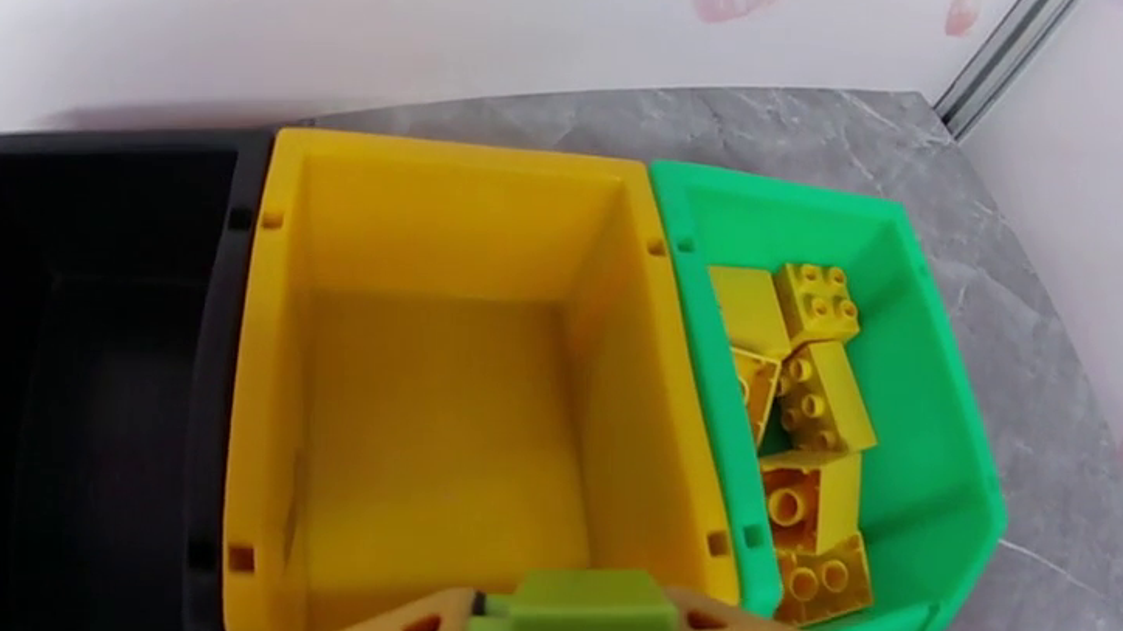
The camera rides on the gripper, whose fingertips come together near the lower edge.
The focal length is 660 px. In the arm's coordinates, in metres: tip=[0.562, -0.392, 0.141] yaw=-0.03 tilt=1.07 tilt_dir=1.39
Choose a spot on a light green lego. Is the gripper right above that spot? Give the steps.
Light green lego: pixel (588, 627)
Spot straight below the gripper: (583, 610)
Gap right in the picture ≈ -0.010 m
Gap up in the picture ≈ -0.004 m
Picture right, in the arm's axes = (cos(yaw), sin(yaw)) = (cos(-0.03), sin(-0.03)) = (1.000, -0.030)
Picture up, in the arm's axes = (-sin(yaw), cos(yaw)) = (0.030, 1.000)
Move = gap right · picture right + gap up · picture up = -0.010 · (1.000, -0.030) + (-0.004) · (0.030, 1.000) = (-0.010, -0.004) m
Goal = tip + move = (0.562, -0.392) + (-0.010, -0.004) = (0.552, -0.396) m
Length of the move = √((-0.010)² + (-0.004)²) = 0.011 m
Lined up (within 0.02 m)? 0.011 < 0.02, so yes
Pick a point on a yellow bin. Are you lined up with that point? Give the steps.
Yellow bin: pixel (262, 317)
Spot straight below the gripper: (583, 610)
Gap right in the picture ≈ -0.067 m
Gap up in the picture ≈ 0.067 m
Picture right, in the arm's axes = (cos(yaw), sin(yaw)) = (cos(-0.03), sin(-0.03)) = (1.000, -0.030)
Picture up, in the arm's axes = (-sin(yaw), cos(yaw)) = (0.030, 1.000)
Move = gap right · picture right + gap up · picture up = -0.067 · (1.000, -0.030) + 0.067 · (0.030, 1.000) = (-0.065, 0.069) m
Goal = tip + move = (0.562, -0.392) + (-0.065, 0.069) = (0.497, -0.323) m
Length of the move = √((-0.065)² + 0.069²) = 0.095 m
Lined up (within 0.02 m)? 0.095 ≥ 0.02, so no
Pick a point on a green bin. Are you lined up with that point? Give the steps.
Green bin: pixel (937, 427)
Spot straight below the gripper: (583, 610)
Gap right in the picture ≈ 0.161 m
Gap up in the picture ≈ 0.064 m
Picture right, in the arm's axes = (cos(yaw), sin(yaw)) = (cos(-0.03), sin(-0.03)) = (1.000, -0.030)
Picture up, in the arm's axes = (-sin(yaw), cos(yaw)) = (0.030, 1.000)
Move = gap right · picture right + gap up · picture up = 0.161 · (1.000, -0.030) + 0.064 · (0.030, 1.000) = (0.163, 0.059) m
Goal = tip + move = (0.562, -0.392) + (0.163, 0.059) = (0.725, -0.333) m
Length of the move = √(0.163² + 0.059²) = 0.173 m
Lined up (within 0.02 m)? 0.173 ≥ 0.02, so no
